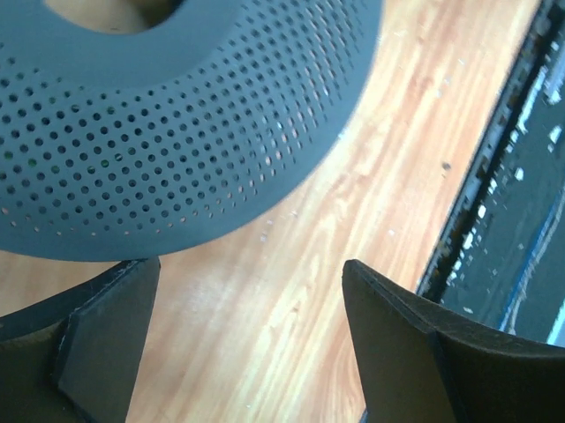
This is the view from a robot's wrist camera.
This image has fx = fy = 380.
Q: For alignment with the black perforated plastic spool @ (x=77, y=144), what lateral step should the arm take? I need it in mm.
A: left 53 millimeters
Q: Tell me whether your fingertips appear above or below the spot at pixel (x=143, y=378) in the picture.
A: above
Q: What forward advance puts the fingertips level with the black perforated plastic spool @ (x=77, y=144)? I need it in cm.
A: 0.9 centimeters
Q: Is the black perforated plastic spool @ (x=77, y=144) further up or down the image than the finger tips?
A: up
